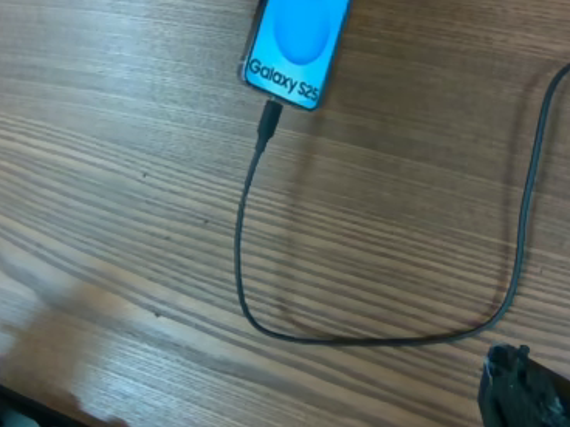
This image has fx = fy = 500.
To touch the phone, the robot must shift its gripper 4.1 centimeters to the right, 3.3 centimeters up and 29.5 centimeters forward.
